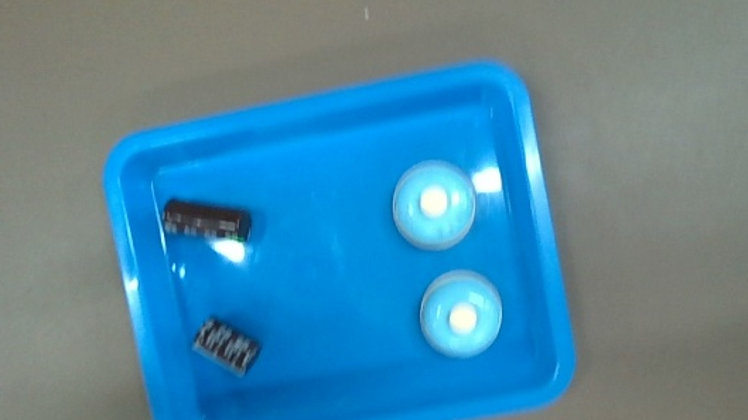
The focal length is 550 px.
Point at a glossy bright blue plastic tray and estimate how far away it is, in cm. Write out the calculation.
Position in the image: (325, 282)
Edges: (129, 304), (551, 226)
Size in the image = sqrt((551 - 129)^2 + (304 - 226)^2) = 429 px
Real size: about 33.0 cm
Distance = focal length * real size / size in the image = 550 * 33.0 / 429 = 42.3 cm
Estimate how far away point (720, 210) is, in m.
0.43
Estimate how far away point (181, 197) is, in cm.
44.7
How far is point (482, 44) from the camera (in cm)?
43.2
